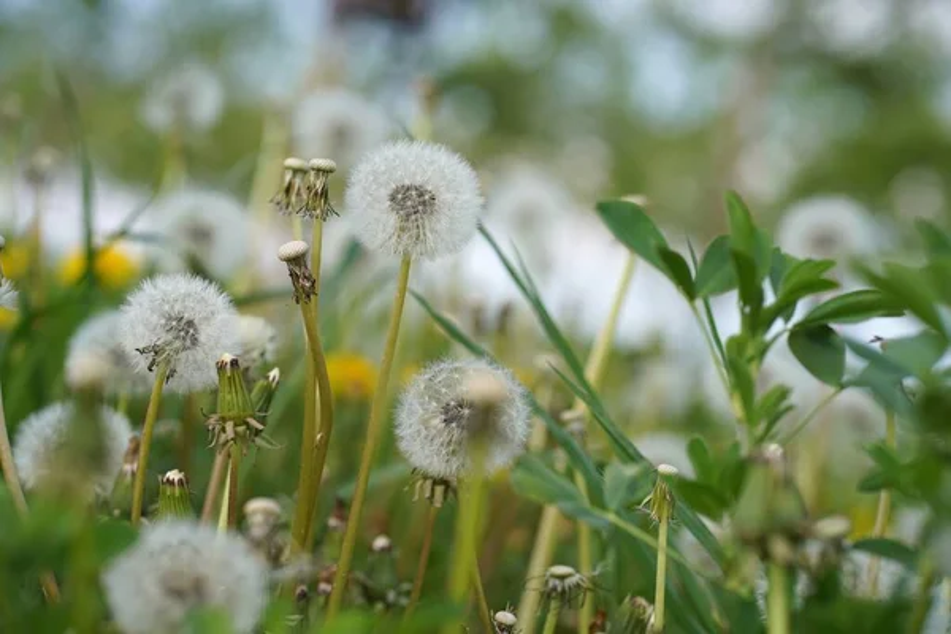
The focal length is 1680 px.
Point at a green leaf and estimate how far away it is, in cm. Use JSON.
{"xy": [853, 308], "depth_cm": 56.0}
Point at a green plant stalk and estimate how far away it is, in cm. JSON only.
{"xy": [368, 444], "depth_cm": 51.9}
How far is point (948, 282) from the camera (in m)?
0.473
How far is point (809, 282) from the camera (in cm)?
54.9
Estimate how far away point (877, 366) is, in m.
0.535
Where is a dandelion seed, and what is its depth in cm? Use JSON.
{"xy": [414, 200], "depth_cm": 56.3}
